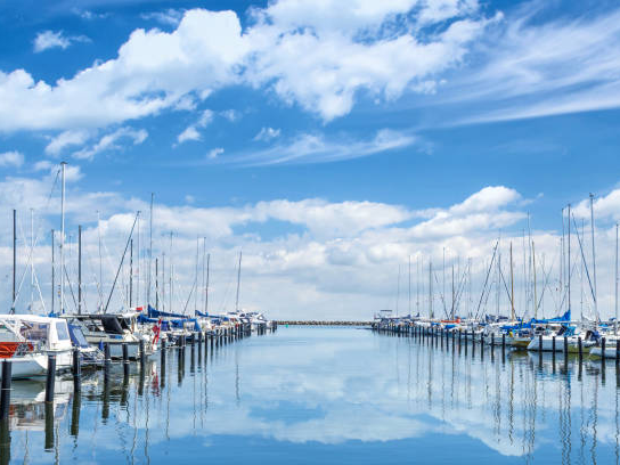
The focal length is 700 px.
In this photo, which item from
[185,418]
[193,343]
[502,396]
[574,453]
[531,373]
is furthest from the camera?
[193,343]

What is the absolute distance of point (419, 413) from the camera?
31805mm

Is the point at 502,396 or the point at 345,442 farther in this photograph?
the point at 502,396

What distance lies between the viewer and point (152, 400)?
112 ft

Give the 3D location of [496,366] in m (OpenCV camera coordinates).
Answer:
(15.08, 10.83, 56.58)

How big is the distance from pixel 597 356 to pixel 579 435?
38616 millimetres

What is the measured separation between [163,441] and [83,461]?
3.70 metres

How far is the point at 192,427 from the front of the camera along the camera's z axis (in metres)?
27.5

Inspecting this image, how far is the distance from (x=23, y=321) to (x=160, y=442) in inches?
822

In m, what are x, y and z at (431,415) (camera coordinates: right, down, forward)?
(5.39, 8.12, 31.10)

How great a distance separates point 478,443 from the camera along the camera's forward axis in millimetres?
24933

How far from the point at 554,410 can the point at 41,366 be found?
26154mm

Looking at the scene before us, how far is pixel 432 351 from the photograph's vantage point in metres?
77.5

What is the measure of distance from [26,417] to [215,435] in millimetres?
7778

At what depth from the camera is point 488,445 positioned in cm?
2471

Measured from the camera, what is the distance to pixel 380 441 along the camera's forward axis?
25.3 metres

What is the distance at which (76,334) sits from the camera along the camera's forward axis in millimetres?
45362

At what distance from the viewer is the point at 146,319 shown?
7464 centimetres

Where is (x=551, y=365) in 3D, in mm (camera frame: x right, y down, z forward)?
(19748, 10875, 57247)

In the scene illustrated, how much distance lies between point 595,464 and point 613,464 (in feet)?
1.90

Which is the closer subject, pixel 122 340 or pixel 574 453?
pixel 574 453

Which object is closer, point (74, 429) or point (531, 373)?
point (74, 429)

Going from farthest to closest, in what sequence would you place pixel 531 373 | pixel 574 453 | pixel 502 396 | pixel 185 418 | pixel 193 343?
pixel 193 343, pixel 531 373, pixel 502 396, pixel 185 418, pixel 574 453
